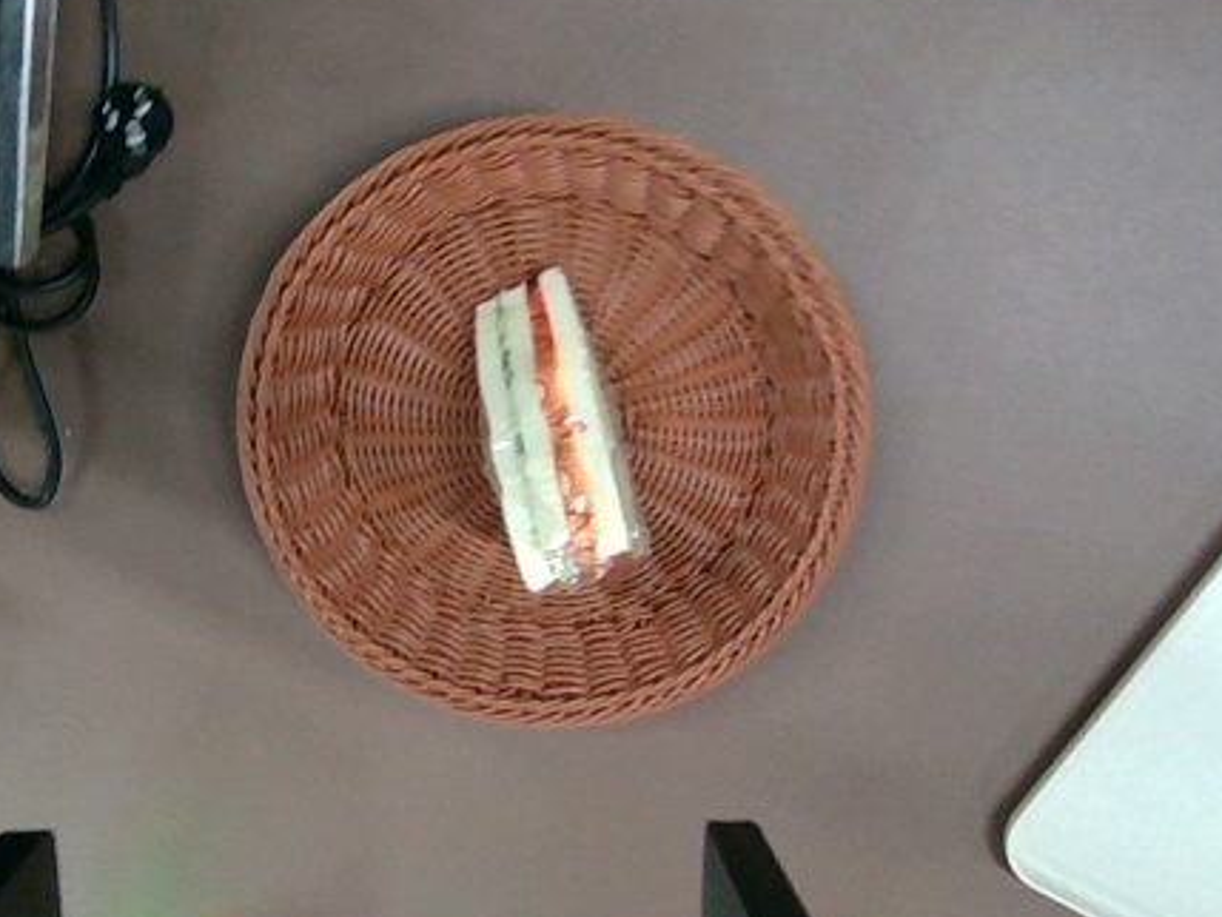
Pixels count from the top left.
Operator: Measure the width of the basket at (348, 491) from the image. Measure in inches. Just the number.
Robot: 11.5
